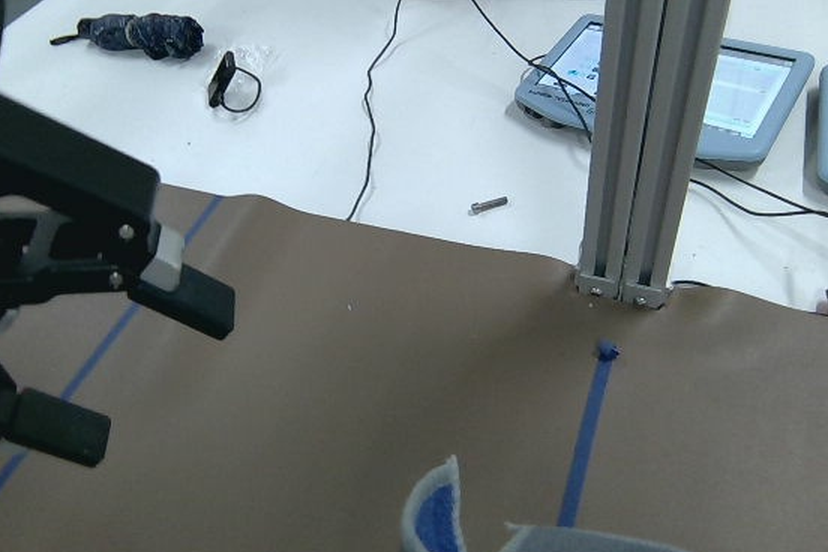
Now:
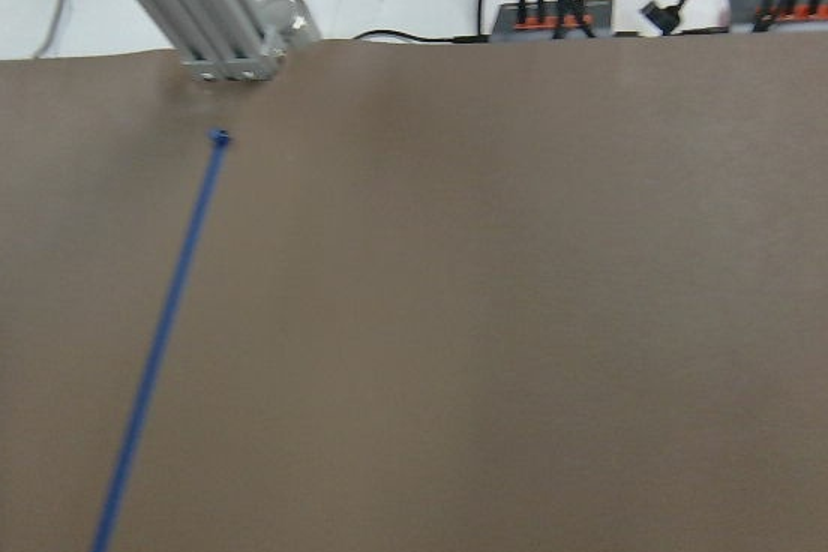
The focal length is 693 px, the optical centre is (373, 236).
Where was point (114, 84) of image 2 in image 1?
[486, 274]
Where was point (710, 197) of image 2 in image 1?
out of view
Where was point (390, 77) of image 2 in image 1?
[785, 338]
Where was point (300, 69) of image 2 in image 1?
[688, 308]
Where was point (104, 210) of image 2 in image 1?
[483, 390]
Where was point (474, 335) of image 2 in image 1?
out of view
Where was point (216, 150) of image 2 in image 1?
[603, 363]
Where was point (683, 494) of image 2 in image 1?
out of view
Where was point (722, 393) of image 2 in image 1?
out of view
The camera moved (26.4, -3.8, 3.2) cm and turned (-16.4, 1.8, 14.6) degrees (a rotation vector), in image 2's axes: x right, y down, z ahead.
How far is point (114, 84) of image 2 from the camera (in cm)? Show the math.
Match in image 1: (486, 274)
Lens distortion: small
Without the rotation = (486, 274) rotated by (16.4, -1.8, -14.6) degrees = (447, 47)
Shift in x = 447 - 114 = 333 px
Pixels from centre = 447 - 373 = 74 px
Depth = (focal length * move right - pixels from centre * move ahead) / shift = (693 * 26.4 - 74 * 3.2) / 333 = (18295.2 - 236.8) / 333 = 18058.4 / 333 = 54.2 cm
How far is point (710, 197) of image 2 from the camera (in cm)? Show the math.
Match in image 1: out of view, so can't triangulate
Depth: about 38.0 cm
